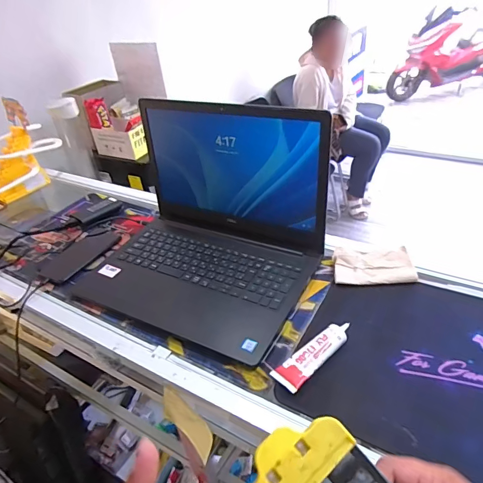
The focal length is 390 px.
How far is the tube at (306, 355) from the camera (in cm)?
54.0
